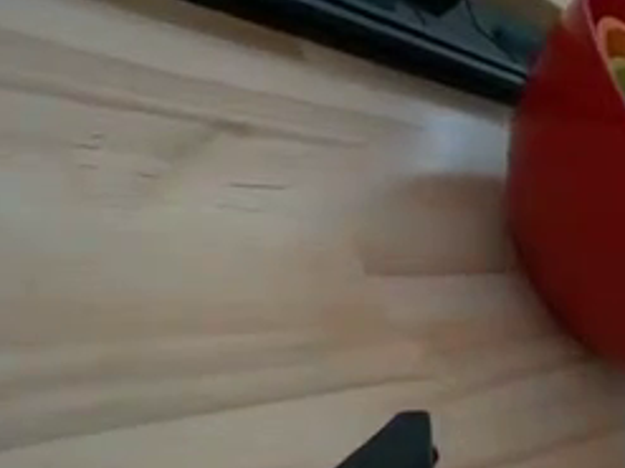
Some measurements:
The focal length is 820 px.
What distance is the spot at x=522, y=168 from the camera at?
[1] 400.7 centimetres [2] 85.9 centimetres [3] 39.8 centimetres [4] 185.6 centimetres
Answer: 3
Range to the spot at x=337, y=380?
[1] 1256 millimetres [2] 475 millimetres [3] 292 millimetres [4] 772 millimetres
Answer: 3
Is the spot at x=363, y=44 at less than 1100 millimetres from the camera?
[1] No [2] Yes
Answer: 2
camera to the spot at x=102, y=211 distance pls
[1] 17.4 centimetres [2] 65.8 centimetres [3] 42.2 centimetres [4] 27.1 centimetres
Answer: 4
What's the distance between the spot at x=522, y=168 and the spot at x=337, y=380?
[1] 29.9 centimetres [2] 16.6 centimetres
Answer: 2
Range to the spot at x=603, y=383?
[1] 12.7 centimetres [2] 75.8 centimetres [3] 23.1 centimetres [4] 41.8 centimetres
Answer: 4
